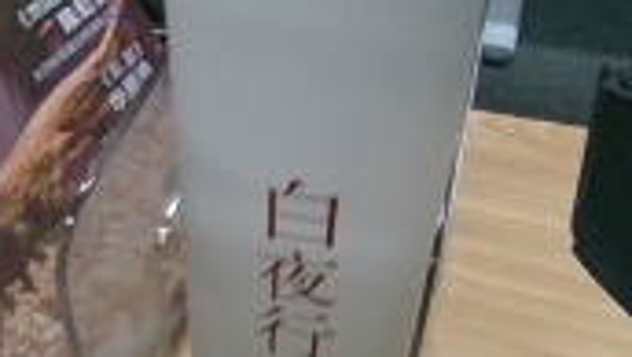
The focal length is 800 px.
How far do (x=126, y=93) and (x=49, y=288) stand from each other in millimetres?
73

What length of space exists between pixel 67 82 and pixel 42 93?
0.01 m

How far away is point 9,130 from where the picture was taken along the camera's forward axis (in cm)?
23.7

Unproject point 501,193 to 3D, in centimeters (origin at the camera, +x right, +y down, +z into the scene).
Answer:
(7.9, 0.5, 36.9)

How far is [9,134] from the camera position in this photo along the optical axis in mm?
237

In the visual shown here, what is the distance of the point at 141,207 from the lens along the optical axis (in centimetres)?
21.8

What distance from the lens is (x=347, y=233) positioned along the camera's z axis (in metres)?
0.11

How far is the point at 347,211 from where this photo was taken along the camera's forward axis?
0.11 meters

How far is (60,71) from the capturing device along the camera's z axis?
253 millimetres

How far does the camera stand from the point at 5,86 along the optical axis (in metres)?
0.24

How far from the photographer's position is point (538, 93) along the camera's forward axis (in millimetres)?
1475

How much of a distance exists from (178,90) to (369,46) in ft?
0.10

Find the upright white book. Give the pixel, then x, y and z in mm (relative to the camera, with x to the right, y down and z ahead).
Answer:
(328, 138), at (1, -5, 101)

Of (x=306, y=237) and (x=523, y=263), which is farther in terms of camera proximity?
(x=523, y=263)

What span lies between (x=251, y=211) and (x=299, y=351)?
1.23 inches

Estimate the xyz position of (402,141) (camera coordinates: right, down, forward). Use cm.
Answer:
(1.0, -0.5, 10.2)
